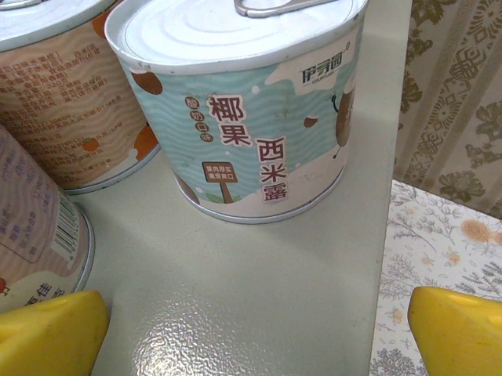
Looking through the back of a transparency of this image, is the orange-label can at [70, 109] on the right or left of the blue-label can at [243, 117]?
right
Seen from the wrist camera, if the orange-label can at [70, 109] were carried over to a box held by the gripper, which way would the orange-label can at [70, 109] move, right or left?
right
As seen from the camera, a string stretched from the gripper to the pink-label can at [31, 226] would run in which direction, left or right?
left
